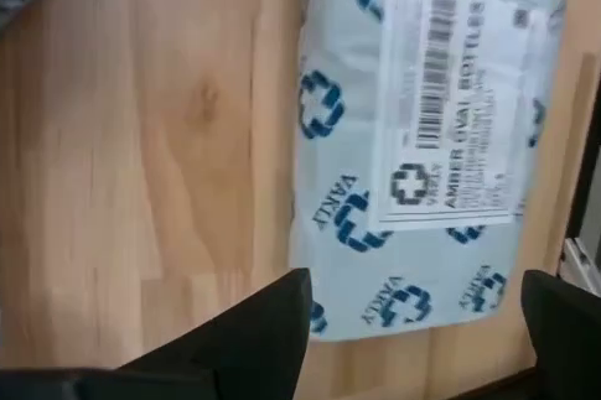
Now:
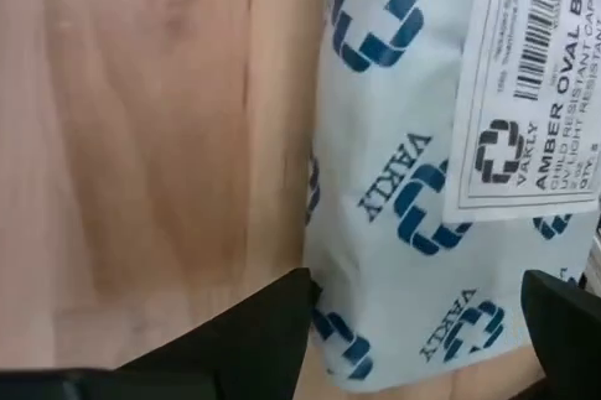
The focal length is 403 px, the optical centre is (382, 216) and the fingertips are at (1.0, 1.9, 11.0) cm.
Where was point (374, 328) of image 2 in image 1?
[325, 298]
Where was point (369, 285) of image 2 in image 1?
[320, 271]
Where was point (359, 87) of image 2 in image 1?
[311, 148]
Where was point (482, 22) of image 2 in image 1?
[385, 106]
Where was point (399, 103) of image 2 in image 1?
[334, 157]
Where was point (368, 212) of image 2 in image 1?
[318, 224]
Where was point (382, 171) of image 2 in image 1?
[325, 199]
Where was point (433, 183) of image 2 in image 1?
[359, 206]
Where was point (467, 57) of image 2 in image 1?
[377, 128]
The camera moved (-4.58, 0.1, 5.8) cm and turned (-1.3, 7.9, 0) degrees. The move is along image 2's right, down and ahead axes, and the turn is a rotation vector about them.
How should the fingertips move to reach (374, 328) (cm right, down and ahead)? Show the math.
Same point in image 1: (325, 298)
Lens distortion: small
Corrected for the turn = (325, 298) rotated by (1.3, -7.9, 0) degrees = (267, 291)
Disparity in x = 267 - 374 = -107 px
Pixels from centre = 267 - 382 = -115 px
Depth = (focal length * move right - pixels from centre * move ahead) / disparity = (403 * (-4.58) - (-115) * 5.8) / (-107) = (-1845.74 - (-667)) / (-107) = -1178.74 / (-107) = 11.0 cm
Right of the camera = (x - centre x) * depth / focal length = (374 - 382) * 11.0 / 403 = -0.2 cm
Down from the camera = (y - centre y) * depth / focal length = (328 - 216) * 11.0 / 403 = 3.1 cm
Offset = (right, down, depth) - fingertips = (-0.2, 3.1, 11.0) - (1.0, 1.9, 11.0) = (-1.2, 1.2, 0.0) cm
Would the fingertips close on that exact spot? maybe
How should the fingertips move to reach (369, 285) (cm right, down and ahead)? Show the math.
Same point in image 1: (320, 271)
Lens distortion: small
Corrected for the turn = (320, 271) rotated by (1.3, -7.9, 0) degrees = (262, 263)
Disparity in x = 262 - 369 = -107 px
Pixels from centre = 262 - 382 = -120 px
Depth = (focal length * move right - pixels from centre * move ahead) / disparity = (403 * (-4.58) - (-120) * 5.8) / (-107) = (-1845.74 - (-696)) / (-107) = -1149.74 / (-107) = 10.7 cm
Right of the camera = (x - centre x) * depth / focal length = (369 - 382) * 10.7 / 403 = -0.3 cm
Down from the camera = (y - centre y) * depth / focal length = (285 - 216) * 10.7 / 403 = 1.8 cm
Offset = (right, down, depth) - fingertips = (-0.3, 1.8, 10.7) - (1.0, 1.9, 11.0) = (-1.3, -0.1, -0.3) cm
Would the fingertips close on that exact spot? yes
